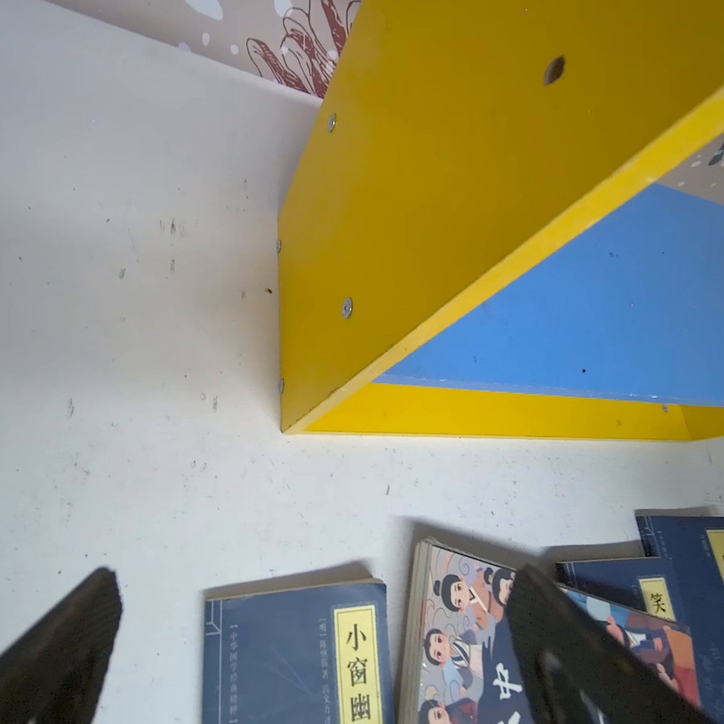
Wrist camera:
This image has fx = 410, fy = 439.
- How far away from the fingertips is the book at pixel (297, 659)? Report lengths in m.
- 0.221 metres
